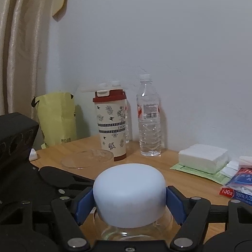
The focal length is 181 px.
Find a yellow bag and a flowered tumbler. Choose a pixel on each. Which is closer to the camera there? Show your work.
Yellow bag: pixel (55, 117), depth ≈ 73.6 cm
Flowered tumbler: pixel (111, 124), depth ≈ 45.4 cm
Depths: 45.4 < 73.6
Closer to the camera: flowered tumbler
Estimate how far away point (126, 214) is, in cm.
11.0
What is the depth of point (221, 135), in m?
0.397
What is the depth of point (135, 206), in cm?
10.9
